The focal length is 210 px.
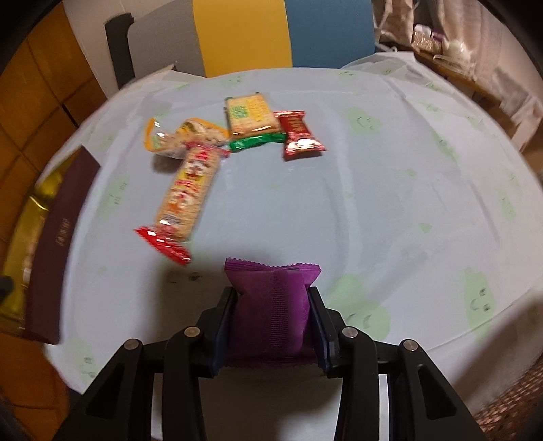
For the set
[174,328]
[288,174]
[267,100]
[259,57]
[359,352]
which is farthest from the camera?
[259,57]

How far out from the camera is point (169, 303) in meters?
0.13

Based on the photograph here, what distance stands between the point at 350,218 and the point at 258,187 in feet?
0.26

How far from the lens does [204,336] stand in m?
0.07

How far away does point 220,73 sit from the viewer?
2.249ft

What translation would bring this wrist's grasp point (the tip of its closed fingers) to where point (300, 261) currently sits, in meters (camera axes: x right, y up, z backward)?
(0.020, 0.020, -0.012)

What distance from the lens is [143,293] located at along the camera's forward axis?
0.453 feet

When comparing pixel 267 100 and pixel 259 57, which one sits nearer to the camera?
pixel 267 100

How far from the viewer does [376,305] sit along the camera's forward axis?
0.12 m

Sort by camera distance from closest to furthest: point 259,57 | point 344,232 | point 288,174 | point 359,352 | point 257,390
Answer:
point 359,352
point 257,390
point 344,232
point 288,174
point 259,57

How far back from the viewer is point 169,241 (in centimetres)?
13.8

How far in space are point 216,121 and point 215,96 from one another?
87mm

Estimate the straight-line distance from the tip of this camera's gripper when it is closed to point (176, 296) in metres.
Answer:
0.07

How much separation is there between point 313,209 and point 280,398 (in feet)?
0.45

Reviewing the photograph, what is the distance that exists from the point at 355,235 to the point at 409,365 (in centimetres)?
10.5

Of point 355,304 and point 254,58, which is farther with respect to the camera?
point 254,58

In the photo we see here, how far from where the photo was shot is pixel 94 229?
0.578 feet

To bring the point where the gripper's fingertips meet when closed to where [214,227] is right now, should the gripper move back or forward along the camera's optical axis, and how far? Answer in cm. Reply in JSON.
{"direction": "forward", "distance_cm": 3.0}

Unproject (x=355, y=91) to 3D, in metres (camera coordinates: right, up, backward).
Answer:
(0.136, 0.230, -0.251)

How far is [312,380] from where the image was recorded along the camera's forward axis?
103mm

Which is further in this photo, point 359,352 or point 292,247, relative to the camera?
point 292,247

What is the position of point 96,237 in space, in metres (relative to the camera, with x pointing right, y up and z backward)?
(-0.190, -0.001, -0.171)

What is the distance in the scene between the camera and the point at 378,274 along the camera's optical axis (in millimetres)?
130

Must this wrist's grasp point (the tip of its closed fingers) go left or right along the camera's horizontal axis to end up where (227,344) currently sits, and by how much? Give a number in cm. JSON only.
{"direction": "left", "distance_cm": 2.0}

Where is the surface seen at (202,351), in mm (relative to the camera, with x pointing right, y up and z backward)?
(-25, -43, -67)

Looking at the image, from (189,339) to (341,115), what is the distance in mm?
271

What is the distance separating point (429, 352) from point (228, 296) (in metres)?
0.14
